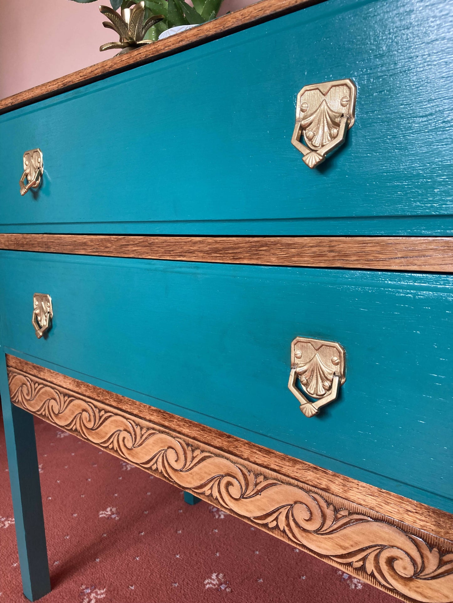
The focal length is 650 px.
distance camera the gold decorative ornament at pixel (x=323, y=119)
Give it in inches.
Answer: Around 17.8 inches
Could you work out the distance between the surface at (x=50, y=135) and the gold decorative ornament at pixel (x=323, y=119) (inches)?
Answer: Around 13.2 inches
How far away does the surface at (x=81, y=83) sit from the point where this was shot (inches)?
Answer: Around 24.7 inches
between the surface at (x=333, y=37) and the surface at (x=50, y=135) which is further from camera
Answer: The surface at (x=50, y=135)
How far away from the viewer does the surface at (x=336, y=439) sit (inches)?
Answer: Around 19.0 inches
